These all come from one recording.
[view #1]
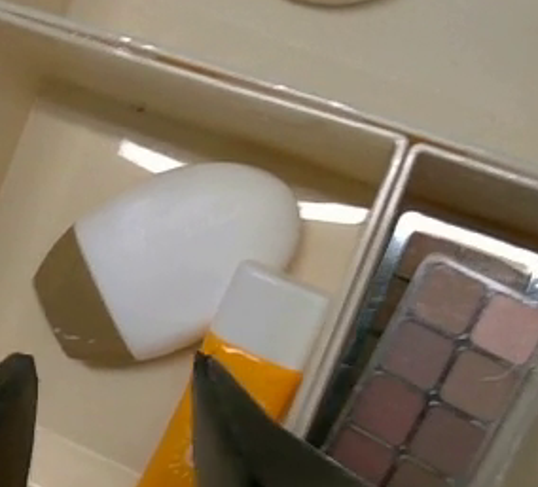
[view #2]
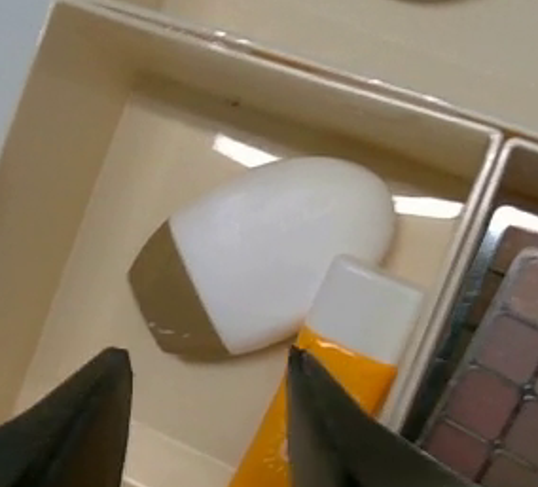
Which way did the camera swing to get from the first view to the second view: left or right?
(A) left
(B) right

A

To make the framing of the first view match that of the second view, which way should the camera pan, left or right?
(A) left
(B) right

A

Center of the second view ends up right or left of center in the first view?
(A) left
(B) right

A

